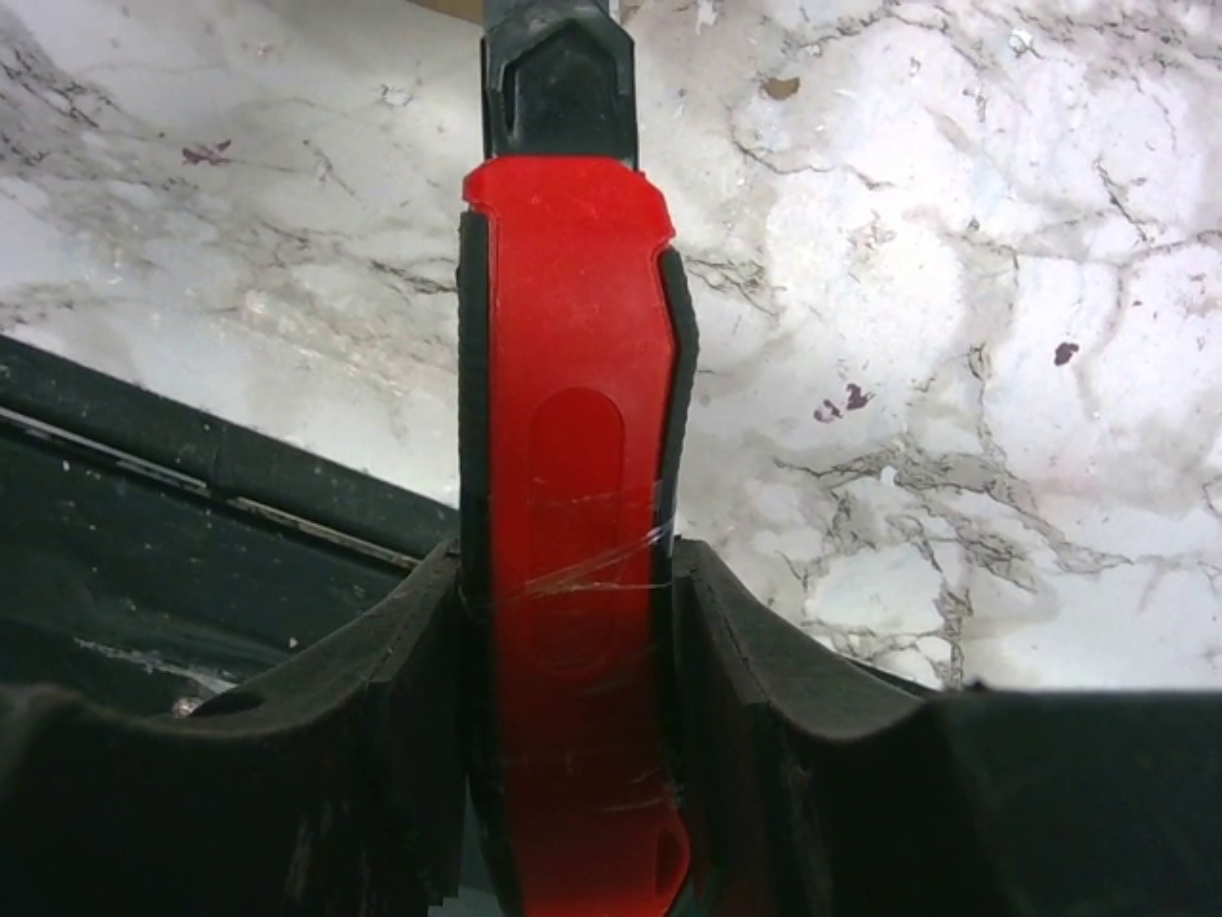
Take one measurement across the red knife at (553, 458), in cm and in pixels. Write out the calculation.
True size ≈ 3.2 cm
Edge pixels: (461, 458), (678, 458)
Size in pixels = 678 − 461 = 217 px
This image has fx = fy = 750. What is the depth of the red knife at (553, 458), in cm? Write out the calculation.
Depth = focal length × true size / size in pixels = 750 × 3.2 / 217 = 11.1 cm
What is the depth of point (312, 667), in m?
0.086
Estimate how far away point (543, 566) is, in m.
0.110
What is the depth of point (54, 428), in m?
0.240
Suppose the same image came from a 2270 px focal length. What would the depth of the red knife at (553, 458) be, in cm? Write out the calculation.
Depth = focal length × true size / size in pixels = 2270 × 3.2 / 217 = 33.5 cm
